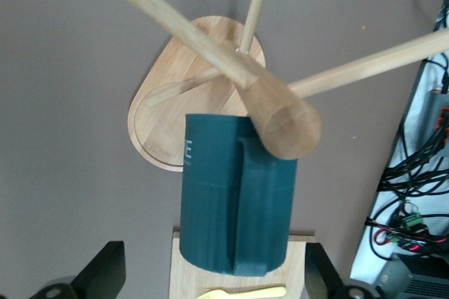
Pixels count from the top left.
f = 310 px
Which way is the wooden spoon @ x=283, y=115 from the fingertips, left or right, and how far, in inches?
Right 1.2 inches
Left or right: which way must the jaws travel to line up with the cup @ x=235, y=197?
Right
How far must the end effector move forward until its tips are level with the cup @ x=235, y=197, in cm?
0.9 centimeters
